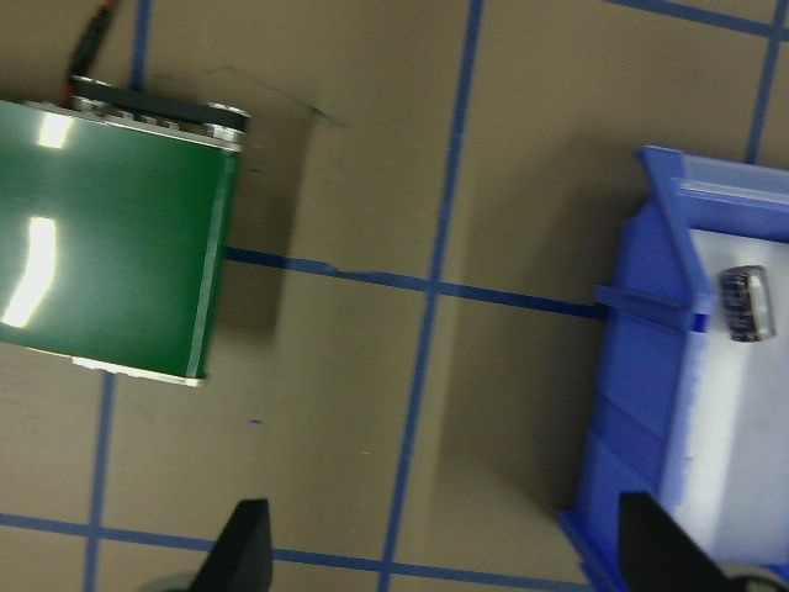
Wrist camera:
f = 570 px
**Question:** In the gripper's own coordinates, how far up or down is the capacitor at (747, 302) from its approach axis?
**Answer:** up by 2.6 centimetres

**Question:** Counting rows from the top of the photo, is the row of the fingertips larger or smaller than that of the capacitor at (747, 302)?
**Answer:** larger

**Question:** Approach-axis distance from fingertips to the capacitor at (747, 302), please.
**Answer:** roughly 29.3 centimetres

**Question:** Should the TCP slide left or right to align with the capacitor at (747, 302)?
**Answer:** right

